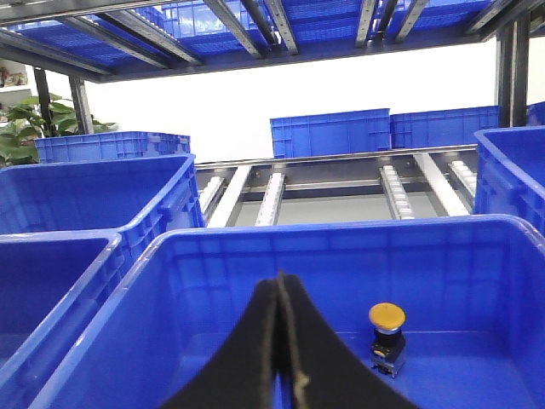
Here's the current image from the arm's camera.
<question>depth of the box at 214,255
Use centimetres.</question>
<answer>roughly 53.3 cm</answer>
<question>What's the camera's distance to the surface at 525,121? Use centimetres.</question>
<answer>roughly 182.2 cm</answer>
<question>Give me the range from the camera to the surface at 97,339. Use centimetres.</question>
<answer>roughly 37.1 cm</answer>
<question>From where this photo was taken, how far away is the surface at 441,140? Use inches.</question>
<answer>roughly 73.4 in</answer>
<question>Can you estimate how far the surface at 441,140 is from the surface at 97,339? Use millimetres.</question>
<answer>roughly 1787 mm</answer>
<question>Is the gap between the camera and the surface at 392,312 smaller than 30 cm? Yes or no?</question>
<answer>no</answer>
